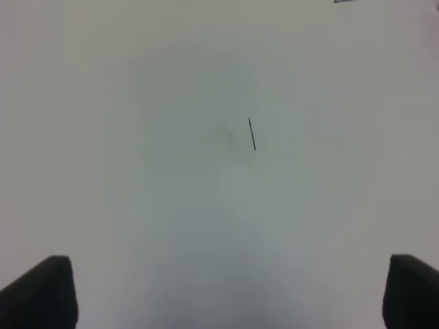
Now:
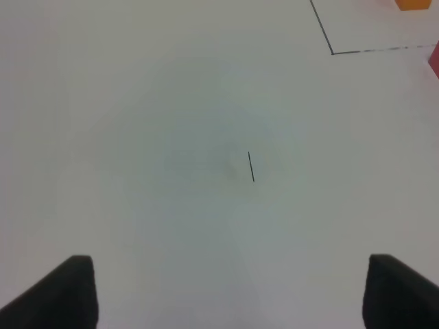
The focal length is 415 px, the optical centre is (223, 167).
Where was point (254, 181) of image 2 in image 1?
[255, 151]
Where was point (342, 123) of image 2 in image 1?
[345, 83]
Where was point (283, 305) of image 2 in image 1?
[287, 276]
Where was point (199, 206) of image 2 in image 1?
[200, 179]
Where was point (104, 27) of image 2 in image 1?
out of view
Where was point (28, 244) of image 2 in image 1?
[32, 224]
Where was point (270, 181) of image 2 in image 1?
[272, 150]
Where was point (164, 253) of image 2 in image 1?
[168, 228]
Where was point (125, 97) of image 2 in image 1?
[116, 61]
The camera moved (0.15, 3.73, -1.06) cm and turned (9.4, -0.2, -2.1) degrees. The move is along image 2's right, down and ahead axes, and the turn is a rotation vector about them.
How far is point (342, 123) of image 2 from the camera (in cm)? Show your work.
Match in image 1: (345, 83)
Lens distortion: small
Without the rotation = (345, 83) rotated by (-9.4, 0.2, 2.1) degrees = (346, 157)
Disparity in y = 157 - 123 = 34 px
Pixels from centre = 157 - 167 = -10 px
Depth = (focal length × move down - pixels from centre × move ahead) / disparity = (415 × 3.73 - (-10) × (-1.06)) / 34 = (1547.95 - 10.6) / 34 = 1537.35 / 34 = 45.2 cm
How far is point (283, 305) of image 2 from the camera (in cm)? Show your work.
Match in image 1: (287, 276)
Lens distortion: small
Without the rotation = (287, 276) rotated by (-9.4, 0.2, 2.1) degrees = (287, 355)
Disparity in y = 355 - 305 = 50 px
Pixels from centre = 355 - 167 = 188 px
Depth = (focal length × move down - pixels from centre × move ahead) / disparity = (415 × 3.73 - 188 × (-1.06)) / 50 = (1547.95 - (-199.28)) / 50 = 1747.23 / 50 = 34.9 cm
